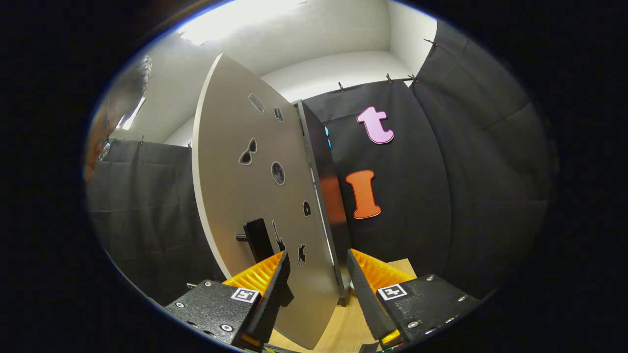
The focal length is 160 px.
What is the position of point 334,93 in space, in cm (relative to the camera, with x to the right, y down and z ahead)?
(11.4, -58.3, 80.1)

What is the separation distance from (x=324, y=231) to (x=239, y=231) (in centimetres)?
29.6

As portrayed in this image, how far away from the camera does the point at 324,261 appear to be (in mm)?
356

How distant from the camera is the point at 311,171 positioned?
1.398 ft

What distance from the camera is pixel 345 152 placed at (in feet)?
2.515

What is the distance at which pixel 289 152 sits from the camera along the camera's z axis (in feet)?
1.068

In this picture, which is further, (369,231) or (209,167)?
(369,231)

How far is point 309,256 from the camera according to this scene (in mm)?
288

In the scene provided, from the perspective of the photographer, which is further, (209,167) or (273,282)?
(209,167)

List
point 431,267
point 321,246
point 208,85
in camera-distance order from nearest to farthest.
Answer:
point 208,85 < point 321,246 < point 431,267

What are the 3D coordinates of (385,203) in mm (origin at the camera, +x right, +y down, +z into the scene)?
(346, 129, 708)

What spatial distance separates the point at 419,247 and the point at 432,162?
1.716ft

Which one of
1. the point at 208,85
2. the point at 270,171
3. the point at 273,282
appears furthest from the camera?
the point at 270,171

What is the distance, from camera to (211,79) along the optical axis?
12.8 cm

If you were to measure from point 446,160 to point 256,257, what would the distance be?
0.927 metres

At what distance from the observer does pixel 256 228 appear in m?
0.140

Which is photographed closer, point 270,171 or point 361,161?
point 270,171

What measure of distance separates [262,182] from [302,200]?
0.441ft

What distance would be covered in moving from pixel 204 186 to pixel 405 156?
81.2 cm

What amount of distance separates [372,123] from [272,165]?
0.688 m

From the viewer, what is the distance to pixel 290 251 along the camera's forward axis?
0.752 feet

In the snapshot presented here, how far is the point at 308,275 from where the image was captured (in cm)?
25.8

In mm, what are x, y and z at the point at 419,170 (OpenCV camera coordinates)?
(525, -58, 670)
